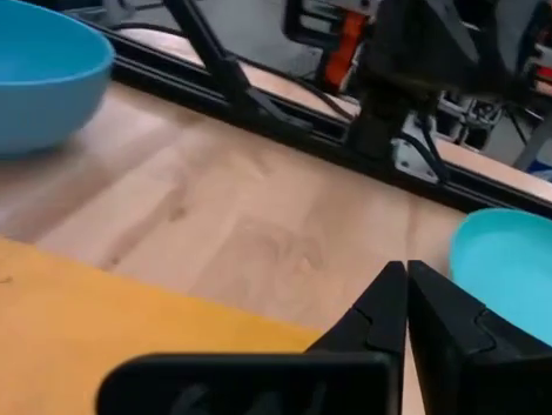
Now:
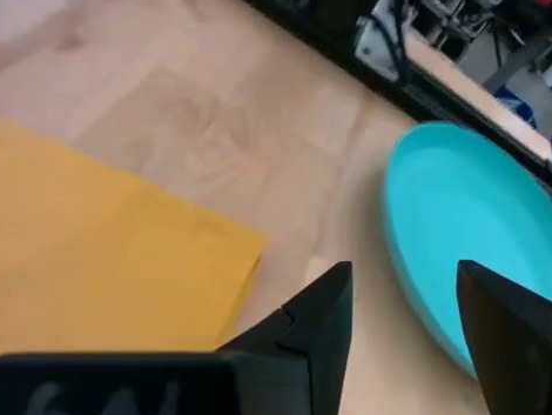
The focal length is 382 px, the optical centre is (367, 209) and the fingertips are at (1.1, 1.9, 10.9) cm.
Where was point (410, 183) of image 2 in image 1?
[475, 270]
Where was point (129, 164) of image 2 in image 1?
[233, 300]
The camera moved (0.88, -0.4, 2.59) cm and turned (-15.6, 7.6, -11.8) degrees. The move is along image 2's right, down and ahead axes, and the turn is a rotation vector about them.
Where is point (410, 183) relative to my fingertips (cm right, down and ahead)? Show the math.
Same point in image 1: (475, 270)
Lens distortion: small
Without the rotation = (475, 270) rotated by (15.6, -7.6, 11.8) degrees = (417, 181)
Disparity in x = 417 - 410 = 7 px, too small to triangulate
Depth ≈ 31.6 cm
Right of the camera = (x - centre x) · depth / focal length = (410 - 367) · 31.6 / 382 = 3.6 cm
Down from the camera = (y - centre y) · depth / focal length = (183 - 209) · 31.6 / 382 = -2.2 cm
From the fingertips = (right, down, depth) - fingertips = (3.6, -2.2, 31.6) - (1.1, 1.9, 10.9) = (2.5, -4.1, 20.7) cm
Between the fingers? no
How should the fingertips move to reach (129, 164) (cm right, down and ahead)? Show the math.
Same point in image 1: (233, 300)
Lens distortion: small
Without the rotation = (233, 300) rotated by (15.6, -7.6, 11.8) degrees = (170, 161)
Disparity in x = 170 - 129 = 41 px
Pixels from centre = 170 - 367 = -197 px
Depth = (focal length · move right - pixels from centre · move ahead) / disparity = (382 · 0.88 - (-197) · 2.59) / 41 = (336.16 - (-510.23)) / 41 = 846.39 / 41 = 20.6 cm
Right of the camera ≈ -13.0 cm
Down from the camera ≈ -2.5 cm
From the fingertips = (right, down, depth) - fingertips = (-13.0, -2.5, 20.6) - (1.1, 1.9, 10.9) = (-14.1, -4.4, 9.7) cm
Between the fingers? no
